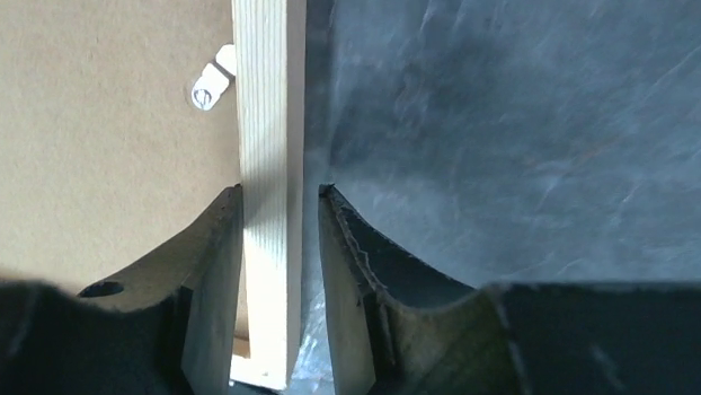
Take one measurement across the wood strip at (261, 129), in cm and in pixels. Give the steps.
Physical size: about 1.8 cm
Opposite edges: (239, 129), (302, 129)
Size in pixels = 302 - 239 = 63 px
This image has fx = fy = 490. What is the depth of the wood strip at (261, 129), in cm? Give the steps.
Distance = focal length * physical size / size in pixels = 490 * 1.8 / 63 = 14.0 cm
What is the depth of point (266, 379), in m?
0.187
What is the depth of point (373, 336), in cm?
6.4
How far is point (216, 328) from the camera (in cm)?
9.6
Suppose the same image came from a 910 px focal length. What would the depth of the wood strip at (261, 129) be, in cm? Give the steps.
Distance = focal length * physical size / size in pixels = 910 * 1.8 / 63 = 26.0 cm
